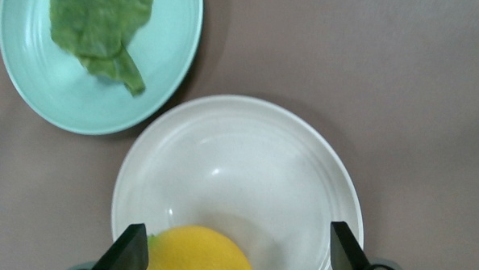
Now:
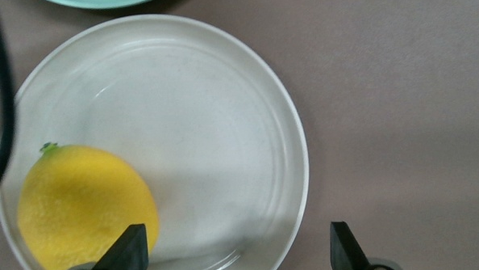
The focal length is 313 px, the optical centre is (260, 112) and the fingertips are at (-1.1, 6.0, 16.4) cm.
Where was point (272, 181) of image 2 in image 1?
[326, 193]
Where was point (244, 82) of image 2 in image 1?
[267, 124]
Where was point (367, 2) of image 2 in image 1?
[335, 8]
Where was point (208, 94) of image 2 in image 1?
[244, 145]
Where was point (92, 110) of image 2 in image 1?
[166, 196]
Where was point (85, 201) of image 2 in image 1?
out of view
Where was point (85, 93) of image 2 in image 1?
[156, 186]
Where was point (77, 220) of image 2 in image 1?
out of view
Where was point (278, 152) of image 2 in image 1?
[319, 167]
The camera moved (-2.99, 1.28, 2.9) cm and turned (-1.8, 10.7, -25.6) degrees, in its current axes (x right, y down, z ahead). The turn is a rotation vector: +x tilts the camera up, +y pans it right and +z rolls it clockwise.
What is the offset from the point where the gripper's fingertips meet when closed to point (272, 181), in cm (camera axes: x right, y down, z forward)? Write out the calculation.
Same point in image 1: (326, 193)
Lens distortion: small
Without the rotation = (326, 193) rotated by (1.8, -10.7, 25.6) degrees = (230, 189)
Disparity in x = 230 - 272 = -42 px
Pixels from centre = 230 - 260 = -30 px
Depth = (focal length · move right - pixels from centre · move ahead) / disparity = (313 · (-2.99) - (-30) · 2.9) / (-42) = (-935.87 - (-87)) / (-42) = -848.87 / (-42) = 20.2 cm
Right of the camera = (x - centre x) · depth / focal length = (272 - 260) · 20.2 / 313 = 0.8 cm
Down from the camera = (y - centre y) · depth / focal length = (181 - 112) · 20.2 / 313 = 4.5 cm
From the fingertips = (right, down, depth) - fingertips = (0.8, 4.5, 20.2) - (-1.1, 6.0, 16.4) = (1.9, -1.5, 3.8) cm
Would the fingertips close on that exact spot? no
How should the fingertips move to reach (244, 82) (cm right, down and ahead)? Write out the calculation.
Same point in image 1: (267, 124)
Lens distortion: small
Without the rotation = (267, 124) rotated by (1.8, -10.7, 25.6) degrees = (206, 103)
Disparity in x = 206 - 244 = -38 px
Pixels from centre = 206 - 260 = -54 px
Depth = (focal length · move right - pixels from centre · move ahead) / disparity = (313 · (-2.99) - (-54) · 2.9) / (-38) = (-935.87 - (-156.6)) / (-38) = -779.27 / (-38) = 20.5 cm
Right of the camera = (x - centre x) · depth / focal length = (244 - 260) · 20.5 / 313 = -1.0 cm
Down from the camera = (y - centre y) · depth / focal length = (82 - 112) · 20.5 / 313 = -2.0 cm
From the fingertips = (right, down, depth) - fingertips = (-1.0, -2.0, 20.5) - (-1.1, 6.0, 16.4) = (0.1, -8.0, 4.1) cm
Would the fingertips close on that exact spot? no
